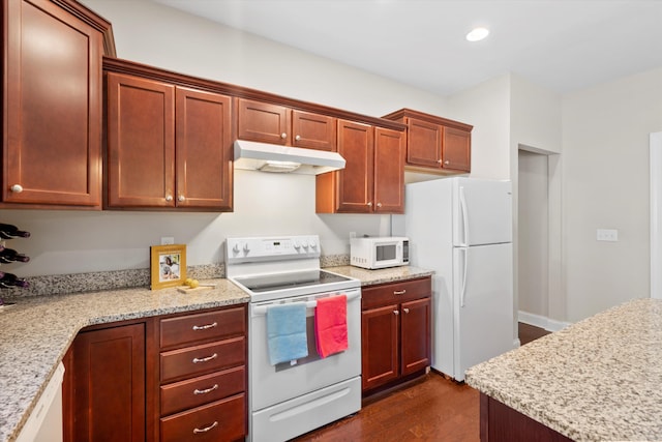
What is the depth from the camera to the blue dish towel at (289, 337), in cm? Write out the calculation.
Opposite edges: (287, 303), (290, 362)
Actual size across the view ≈ 35.4 cm
Apparent size = √((290 - 287)² + (362 - 303)²) = 59 px
Focal length ≈ 320 px
Distance from the camera = focal length × actual size / apparent size = 320 × 35.4 / 59 = 192.0 cm
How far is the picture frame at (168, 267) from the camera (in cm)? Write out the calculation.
Opposite edges: (167, 244), (167, 287)
Actual size across the view ≈ 28.5 cm
Apparent size = 287 - 244 = 43 px
Distance from the camera = focal length × actual size / apparent size = 320 × 28.5 / 43 = 212.1 cm
